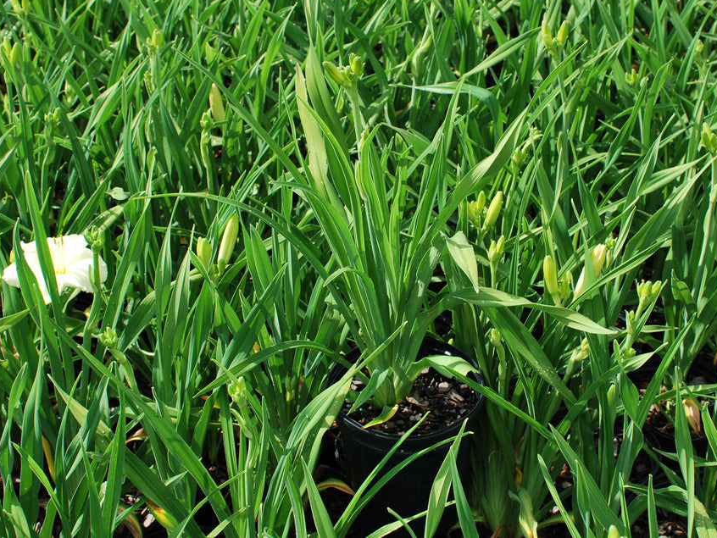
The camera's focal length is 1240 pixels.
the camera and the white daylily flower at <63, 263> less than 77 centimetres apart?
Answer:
No
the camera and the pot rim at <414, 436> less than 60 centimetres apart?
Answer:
No
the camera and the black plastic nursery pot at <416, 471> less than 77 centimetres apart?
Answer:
No
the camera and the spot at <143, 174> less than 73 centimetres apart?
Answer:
No
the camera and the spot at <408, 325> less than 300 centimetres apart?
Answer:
Yes
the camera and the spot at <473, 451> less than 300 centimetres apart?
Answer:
Yes
